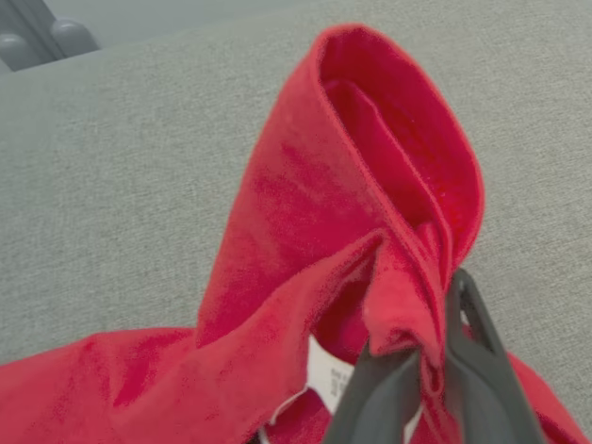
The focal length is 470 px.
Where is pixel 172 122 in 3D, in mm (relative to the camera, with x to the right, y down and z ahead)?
(-73, -61, 319)

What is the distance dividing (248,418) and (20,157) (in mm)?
237

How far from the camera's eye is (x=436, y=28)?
33.8 cm

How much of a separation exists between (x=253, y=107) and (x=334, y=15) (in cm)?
11.5

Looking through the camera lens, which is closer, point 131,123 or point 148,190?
point 148,190

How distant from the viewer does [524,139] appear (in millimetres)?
266

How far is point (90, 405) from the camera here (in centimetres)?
21.4

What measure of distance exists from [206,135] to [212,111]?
0.021 m

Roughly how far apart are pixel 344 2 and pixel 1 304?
0.302m

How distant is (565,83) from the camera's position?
290 mm

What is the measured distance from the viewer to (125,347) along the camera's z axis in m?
0.223

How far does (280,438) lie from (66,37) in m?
0.621

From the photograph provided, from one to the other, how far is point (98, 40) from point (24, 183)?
1.391 ft

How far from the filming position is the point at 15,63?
0.674 m

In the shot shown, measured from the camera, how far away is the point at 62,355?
22.9 centimetres

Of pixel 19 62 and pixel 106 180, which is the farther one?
pixel 19 62

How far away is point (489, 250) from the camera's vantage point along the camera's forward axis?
0.231m

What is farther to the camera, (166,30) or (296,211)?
(166,30)

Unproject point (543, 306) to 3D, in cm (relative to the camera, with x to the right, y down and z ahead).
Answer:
(12.1, 4.2, 21.0)

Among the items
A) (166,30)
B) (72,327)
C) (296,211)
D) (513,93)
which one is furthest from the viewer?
(166,30)

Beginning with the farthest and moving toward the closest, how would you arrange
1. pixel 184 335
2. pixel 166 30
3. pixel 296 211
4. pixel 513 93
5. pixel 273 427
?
pixel 166 30
pixel 513 93
pixel 184 335
pixel 273 427
pixel 296 211

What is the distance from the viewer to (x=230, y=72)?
13.46 inches

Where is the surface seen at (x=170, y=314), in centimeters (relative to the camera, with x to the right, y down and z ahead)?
(-5.8, 4.5, 24.3)
